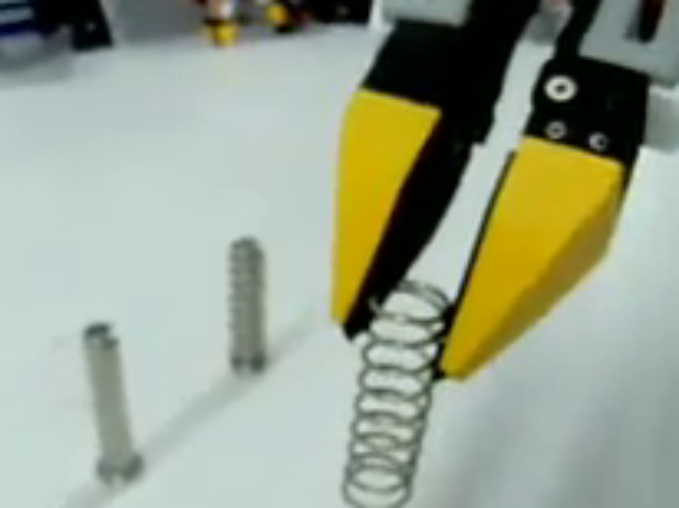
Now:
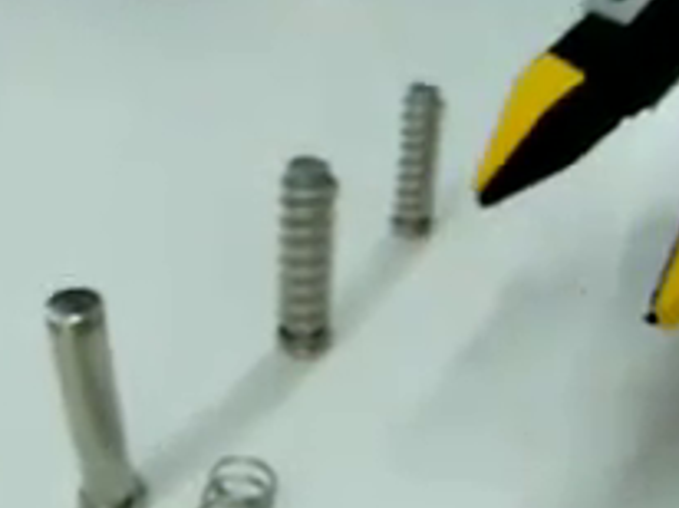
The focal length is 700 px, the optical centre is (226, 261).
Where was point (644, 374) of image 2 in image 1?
[439, 499]
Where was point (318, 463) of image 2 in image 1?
out of view
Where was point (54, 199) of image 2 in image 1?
out of view
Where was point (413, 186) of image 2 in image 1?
[246, 327]
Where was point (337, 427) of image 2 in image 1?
out of view
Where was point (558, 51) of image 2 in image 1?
moved
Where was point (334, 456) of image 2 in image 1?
out of view
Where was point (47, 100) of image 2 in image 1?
out of view
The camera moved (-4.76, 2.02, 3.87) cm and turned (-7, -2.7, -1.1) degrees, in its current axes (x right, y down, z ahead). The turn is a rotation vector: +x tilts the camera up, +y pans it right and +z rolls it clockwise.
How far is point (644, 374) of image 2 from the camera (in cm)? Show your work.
Match in image 1: (439, 499)
Lens distortion: too large to triangulate
Depth by eye ≈ 18.6 cm
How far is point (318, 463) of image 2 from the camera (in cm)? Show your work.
Match in image 1: out of view, so can't triangulate
Depth by eye ≈ 16.8 cm
